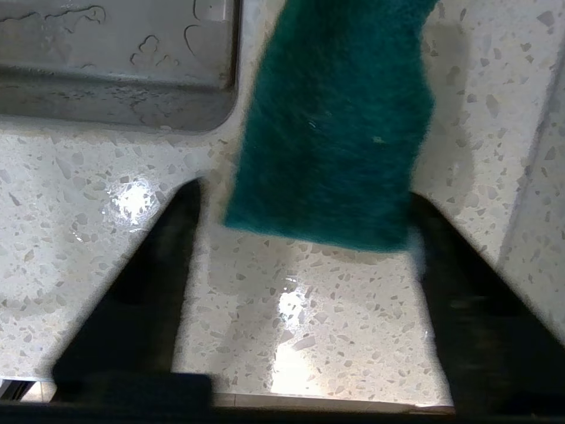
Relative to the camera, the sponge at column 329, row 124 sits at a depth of 10.6 cm.
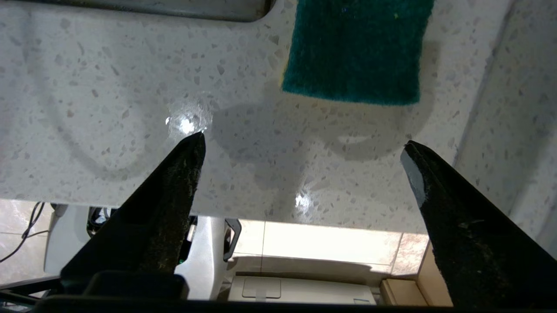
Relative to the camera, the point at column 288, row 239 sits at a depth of 116.0 cm.
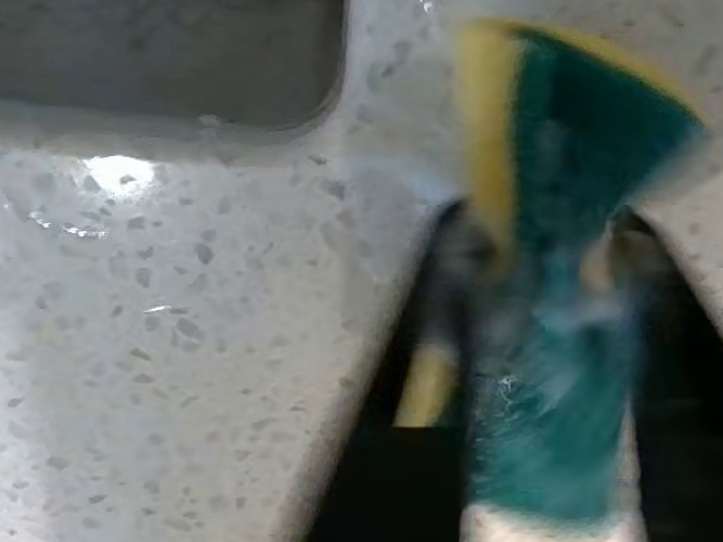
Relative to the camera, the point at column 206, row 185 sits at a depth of 13.7 cm.
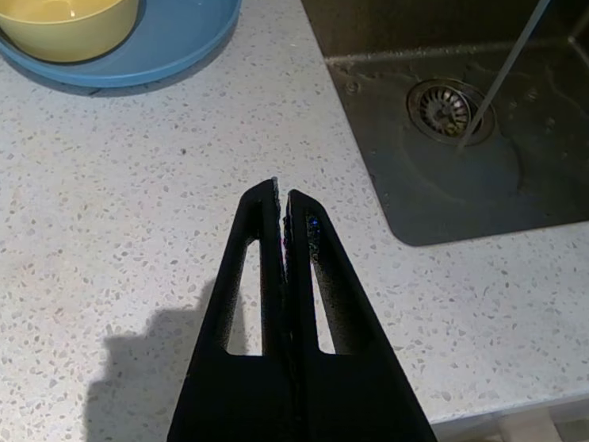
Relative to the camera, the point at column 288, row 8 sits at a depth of 42.0 cm.
